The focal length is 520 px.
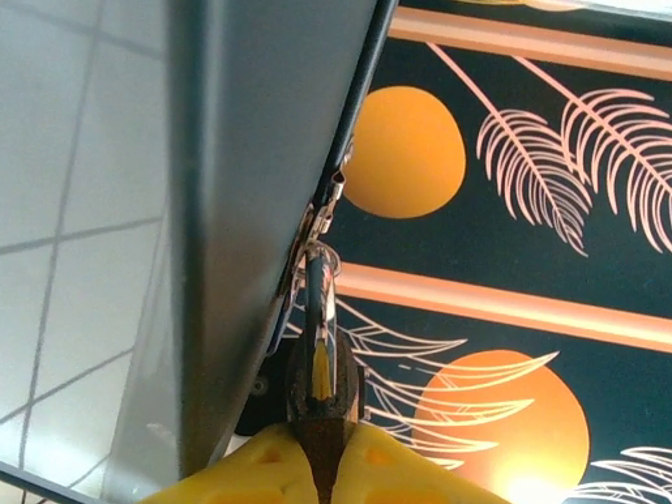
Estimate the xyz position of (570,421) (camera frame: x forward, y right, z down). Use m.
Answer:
(0.666, 0.301, 0.217)

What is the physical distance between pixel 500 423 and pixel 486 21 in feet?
1.730

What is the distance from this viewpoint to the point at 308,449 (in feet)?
0.268

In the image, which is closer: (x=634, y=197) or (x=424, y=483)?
(x=424, y=483)

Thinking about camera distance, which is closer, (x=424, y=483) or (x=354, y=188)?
(x=424, y=483)

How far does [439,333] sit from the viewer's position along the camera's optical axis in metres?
0.674

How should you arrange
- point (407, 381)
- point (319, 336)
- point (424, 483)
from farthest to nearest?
point (407, 381) > point (319, 336) > point (424, 483)

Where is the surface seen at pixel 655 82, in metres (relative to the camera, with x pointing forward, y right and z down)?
(0.697, 0.415, -0.219)

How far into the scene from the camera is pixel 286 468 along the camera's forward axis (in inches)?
2.98

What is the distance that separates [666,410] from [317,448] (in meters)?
0.742

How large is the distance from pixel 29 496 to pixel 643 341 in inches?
27.27

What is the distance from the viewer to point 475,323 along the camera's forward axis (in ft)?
2.213

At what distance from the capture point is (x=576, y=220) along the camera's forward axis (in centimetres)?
68.4

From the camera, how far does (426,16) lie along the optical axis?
0.703 metres

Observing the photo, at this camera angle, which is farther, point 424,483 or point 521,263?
point 521,263

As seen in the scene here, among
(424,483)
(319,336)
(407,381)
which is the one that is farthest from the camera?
(407,381)

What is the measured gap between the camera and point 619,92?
69.6cm

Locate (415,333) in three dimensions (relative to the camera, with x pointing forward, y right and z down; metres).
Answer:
(0.674, 0.103, 0.106)

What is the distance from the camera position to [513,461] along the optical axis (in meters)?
0.663

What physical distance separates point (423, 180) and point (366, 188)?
7.6cm

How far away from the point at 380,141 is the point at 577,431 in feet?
1.484

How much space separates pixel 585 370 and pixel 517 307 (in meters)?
0.117

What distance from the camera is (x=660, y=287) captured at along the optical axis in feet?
2.223
